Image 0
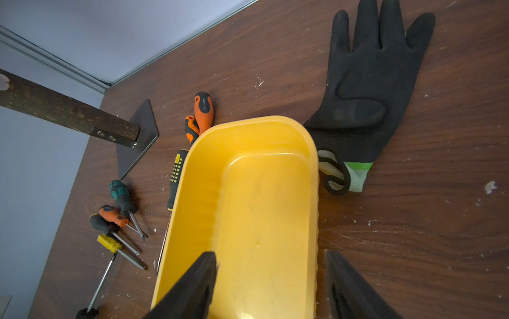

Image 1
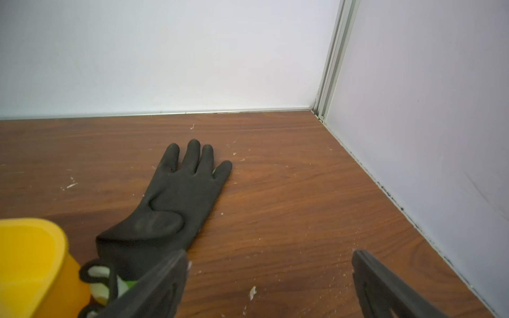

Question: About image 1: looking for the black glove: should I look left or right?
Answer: Left

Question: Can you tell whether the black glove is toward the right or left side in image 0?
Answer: Right

